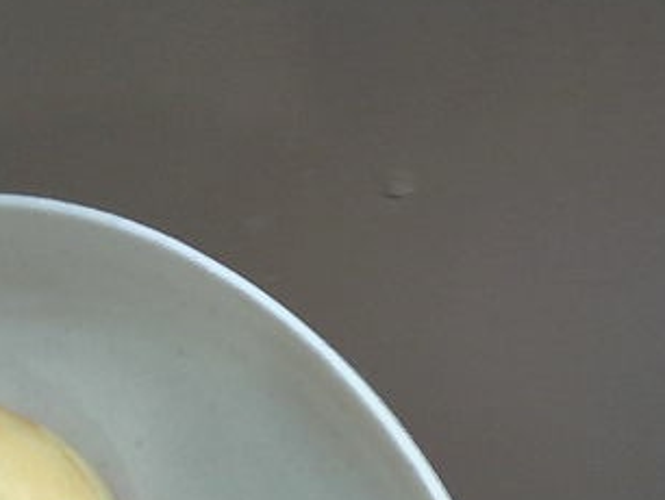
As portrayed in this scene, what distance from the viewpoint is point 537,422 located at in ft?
0.666

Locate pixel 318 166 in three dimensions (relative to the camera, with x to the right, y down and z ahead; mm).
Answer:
(-3, -18, 220)

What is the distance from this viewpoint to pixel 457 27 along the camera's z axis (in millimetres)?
214

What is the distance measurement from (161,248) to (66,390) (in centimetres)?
3.5

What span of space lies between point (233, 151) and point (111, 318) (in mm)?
48

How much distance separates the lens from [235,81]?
22.7cm

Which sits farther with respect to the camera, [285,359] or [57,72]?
[57,72]

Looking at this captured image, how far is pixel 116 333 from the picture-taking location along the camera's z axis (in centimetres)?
20.1

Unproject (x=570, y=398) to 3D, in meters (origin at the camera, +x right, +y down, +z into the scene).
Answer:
(0.049, 0.031, 0.202)

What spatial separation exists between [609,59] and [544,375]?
6.7 cm

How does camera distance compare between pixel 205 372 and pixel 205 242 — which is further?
pixel 205 242

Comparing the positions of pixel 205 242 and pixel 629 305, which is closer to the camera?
pixel 629 305

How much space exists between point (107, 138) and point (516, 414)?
110 mm

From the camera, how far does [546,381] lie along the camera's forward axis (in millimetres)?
203

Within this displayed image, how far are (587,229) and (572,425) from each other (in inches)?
1.59

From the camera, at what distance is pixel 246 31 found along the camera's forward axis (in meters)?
0.227

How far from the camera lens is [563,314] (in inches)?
8.00

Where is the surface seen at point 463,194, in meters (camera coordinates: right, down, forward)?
(0.028, -0.012, 0.211)

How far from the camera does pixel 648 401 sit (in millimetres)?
197

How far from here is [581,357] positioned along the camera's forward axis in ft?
0.661

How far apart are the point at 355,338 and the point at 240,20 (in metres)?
0.075
